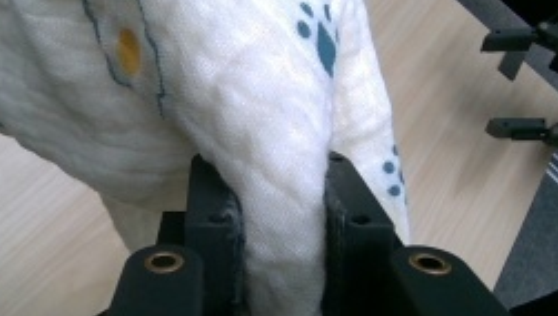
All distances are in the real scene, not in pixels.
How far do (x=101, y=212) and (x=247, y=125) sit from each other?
0.259 metres

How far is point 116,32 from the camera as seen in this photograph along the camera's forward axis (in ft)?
0.293

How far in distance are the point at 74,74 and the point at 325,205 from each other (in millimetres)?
57

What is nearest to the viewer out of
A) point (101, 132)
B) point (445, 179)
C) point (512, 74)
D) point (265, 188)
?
point (265, 188)

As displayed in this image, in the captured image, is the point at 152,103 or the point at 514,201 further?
the point at 514,201

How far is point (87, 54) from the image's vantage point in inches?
3.70

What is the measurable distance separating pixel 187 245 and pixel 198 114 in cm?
2.2

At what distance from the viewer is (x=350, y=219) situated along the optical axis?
8.0 centimetres

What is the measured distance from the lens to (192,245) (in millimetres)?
77

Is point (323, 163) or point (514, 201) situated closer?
point (323, 163)

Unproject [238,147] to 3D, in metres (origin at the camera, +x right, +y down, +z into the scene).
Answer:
(-0.007, -0.002, 0.081)

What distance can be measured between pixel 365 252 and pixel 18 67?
0.289 feet

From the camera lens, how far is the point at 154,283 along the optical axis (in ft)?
0.213

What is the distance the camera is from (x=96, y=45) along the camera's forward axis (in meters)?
0.094

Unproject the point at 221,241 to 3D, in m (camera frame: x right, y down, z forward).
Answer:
(-0.009, 0.013, 0.078)

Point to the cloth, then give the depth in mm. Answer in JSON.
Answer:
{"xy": [198, 79], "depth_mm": 80}

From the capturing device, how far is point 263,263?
84 millimetres

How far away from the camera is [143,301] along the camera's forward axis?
6.1 cm
